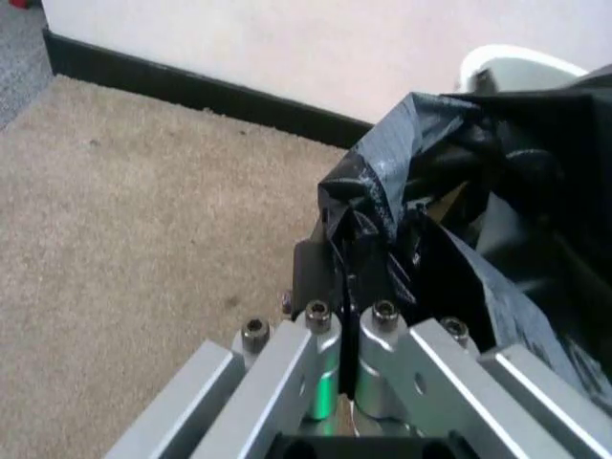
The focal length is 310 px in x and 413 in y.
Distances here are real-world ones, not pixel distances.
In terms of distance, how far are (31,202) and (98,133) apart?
137 mm

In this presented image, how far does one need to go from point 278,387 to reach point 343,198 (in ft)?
0.239

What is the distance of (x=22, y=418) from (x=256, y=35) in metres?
0.477

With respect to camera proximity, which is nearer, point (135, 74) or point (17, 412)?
point (17, 412)

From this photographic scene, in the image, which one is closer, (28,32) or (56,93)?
(56,93)

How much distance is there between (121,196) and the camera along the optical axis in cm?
43.6

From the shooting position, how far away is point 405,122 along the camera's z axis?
0.130m

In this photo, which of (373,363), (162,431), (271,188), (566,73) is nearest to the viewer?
(162,431)

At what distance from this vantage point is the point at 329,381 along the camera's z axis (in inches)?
3.70

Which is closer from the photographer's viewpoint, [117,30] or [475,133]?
[475,133]

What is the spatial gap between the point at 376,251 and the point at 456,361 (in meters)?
0.050

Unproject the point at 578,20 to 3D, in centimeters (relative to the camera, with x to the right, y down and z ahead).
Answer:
(42.7, -25.1, 48.3)

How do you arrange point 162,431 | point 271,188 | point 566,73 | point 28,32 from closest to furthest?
point 162,431 < point 566,73 < point 271,188 < point 28,32

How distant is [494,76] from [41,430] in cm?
43.7

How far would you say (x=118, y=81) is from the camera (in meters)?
0.556

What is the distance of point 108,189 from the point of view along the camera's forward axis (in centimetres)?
43.8

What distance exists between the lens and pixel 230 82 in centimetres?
56.4

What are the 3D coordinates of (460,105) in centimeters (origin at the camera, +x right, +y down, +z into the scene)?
(6.7, -4.2, 13.4)

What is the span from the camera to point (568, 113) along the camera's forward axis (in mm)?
122

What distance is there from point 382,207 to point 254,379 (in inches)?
2.94

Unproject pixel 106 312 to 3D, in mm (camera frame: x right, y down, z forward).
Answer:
(-223, 65, 345)

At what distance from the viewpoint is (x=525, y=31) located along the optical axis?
49.4 cm

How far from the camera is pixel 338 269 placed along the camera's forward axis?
0.113 meters
